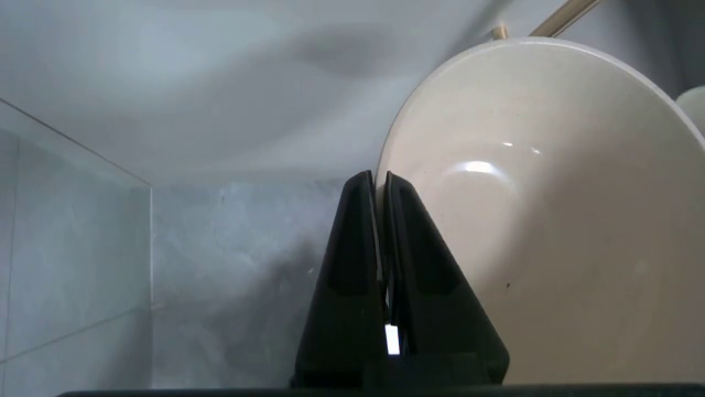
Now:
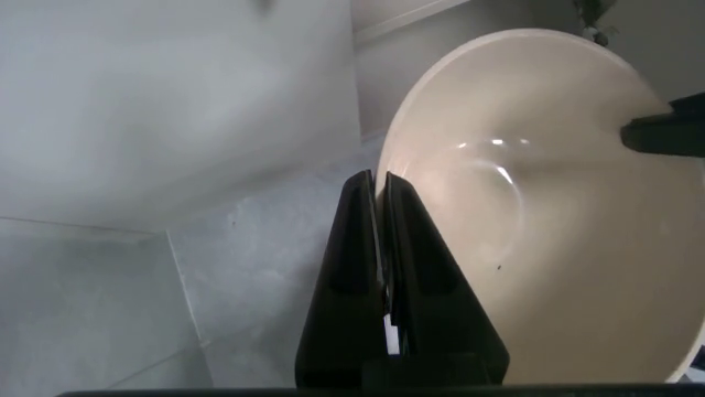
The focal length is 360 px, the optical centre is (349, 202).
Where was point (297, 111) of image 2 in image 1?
[366, 140]
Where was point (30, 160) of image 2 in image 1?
[161, 113]
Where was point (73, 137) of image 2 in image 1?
[212, 109]
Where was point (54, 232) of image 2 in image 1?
[87, 163]
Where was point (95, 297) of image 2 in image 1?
[89, 236]
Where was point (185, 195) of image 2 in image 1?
[218, 168]
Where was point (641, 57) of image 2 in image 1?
hidden
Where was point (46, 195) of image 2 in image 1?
[129, 138]
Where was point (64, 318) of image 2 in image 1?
[65, 250]
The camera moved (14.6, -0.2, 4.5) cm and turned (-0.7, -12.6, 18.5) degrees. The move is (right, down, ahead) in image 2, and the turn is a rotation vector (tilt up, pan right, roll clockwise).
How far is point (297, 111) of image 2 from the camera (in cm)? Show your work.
In image 1: (366, 140)
Lens distortion: small
With the camera's turn undone = (366, 140) rotated by (0.7, 12.6, -18.5) degrees = (424, 118)
Disparity in x = 424 − 297 = 127 px
Pixels from centre = 424 − 349 = 75 px
Depth = (focal length × move right − pixels from centre × move ahead) ÷ disparity = (360 × 14.6 − 75 × 4.5) ÷ 127 = (5256 − 337.5) ÷ 127 = 4918.5 ÷ 127 = 38.7 cm
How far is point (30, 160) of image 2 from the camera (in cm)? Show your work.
In image 1: (161, 113)
Lens distortion: small
With the camera's turn undone = (161, 113) rotated by (0.7, 12.6, -18.5) degrees = (234, 163)
Disparity in x = 234 − 30 = 204 px
Pixels from centre = 234 − 349 = -115 px
Depth = (focal length × move right − pixels from centre × move ahead) ÷ disparity = (360 × 14.6 − (-115) × 4.5) ÷ 204 = (5256 − (-517.5)) ÷ 204 = 5773.5 ÷ 204 = 28.3 cm
